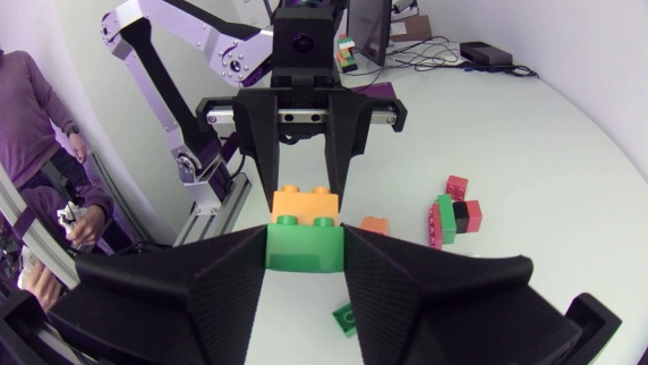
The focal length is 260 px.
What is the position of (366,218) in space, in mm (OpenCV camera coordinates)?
(51, 43, 303)

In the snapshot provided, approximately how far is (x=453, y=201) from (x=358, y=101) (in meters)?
0.27

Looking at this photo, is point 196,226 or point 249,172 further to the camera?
point 249,172

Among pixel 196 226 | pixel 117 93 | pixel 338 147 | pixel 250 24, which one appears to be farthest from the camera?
pixel 250 24

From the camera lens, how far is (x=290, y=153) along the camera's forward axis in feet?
1.95

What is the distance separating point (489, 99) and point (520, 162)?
0.28 metres

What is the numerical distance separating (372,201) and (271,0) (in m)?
2.65

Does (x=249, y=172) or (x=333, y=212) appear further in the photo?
(x=249, y=172)

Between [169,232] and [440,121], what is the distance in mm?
1510

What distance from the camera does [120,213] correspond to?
1.17m

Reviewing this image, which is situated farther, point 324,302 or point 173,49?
point 173,49

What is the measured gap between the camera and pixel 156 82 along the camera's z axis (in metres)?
0.30

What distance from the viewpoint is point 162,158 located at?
1.28m

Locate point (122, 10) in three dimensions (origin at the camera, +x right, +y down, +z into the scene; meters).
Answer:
(-0.284, -0.239, 0.218)

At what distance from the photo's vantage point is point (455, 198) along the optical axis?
13.92 inches

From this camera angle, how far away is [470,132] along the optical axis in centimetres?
47.9

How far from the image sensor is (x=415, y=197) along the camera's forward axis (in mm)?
390

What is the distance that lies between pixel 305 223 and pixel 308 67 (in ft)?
0.41

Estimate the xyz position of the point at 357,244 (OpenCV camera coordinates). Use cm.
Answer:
(1.1, 2.1, 8.5)

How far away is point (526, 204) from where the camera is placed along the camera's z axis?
1.004 ft

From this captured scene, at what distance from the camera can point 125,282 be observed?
3.4 cm

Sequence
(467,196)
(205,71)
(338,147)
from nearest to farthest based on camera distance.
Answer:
1. (338,147)
2. (467,196)
3. (205,71)

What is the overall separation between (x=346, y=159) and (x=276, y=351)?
9.83 inches
